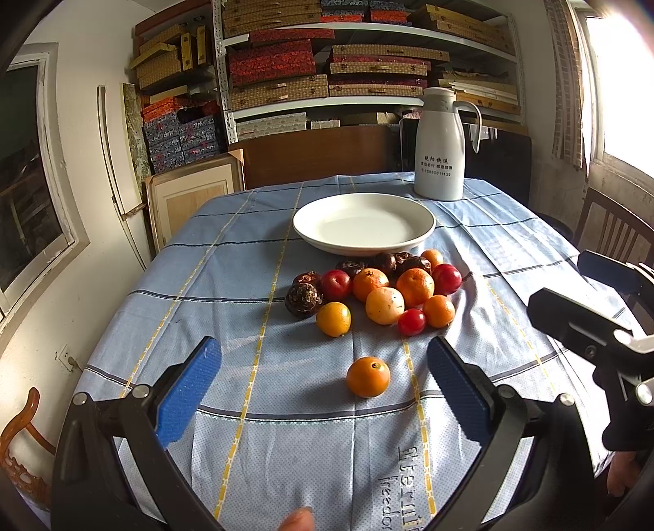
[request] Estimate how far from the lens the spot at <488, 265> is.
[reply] 34.5 centimetres.
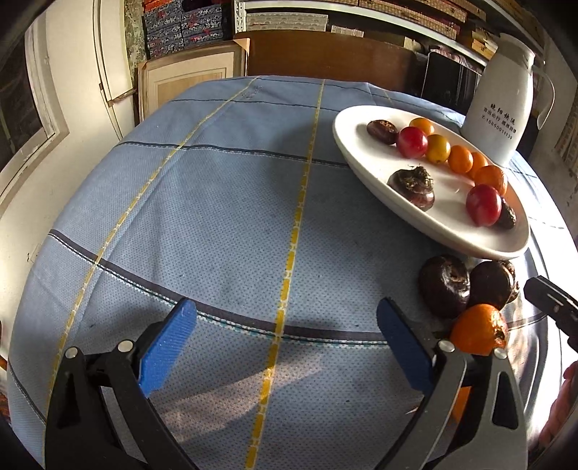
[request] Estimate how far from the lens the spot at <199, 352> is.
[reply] 10.7 centimetres.
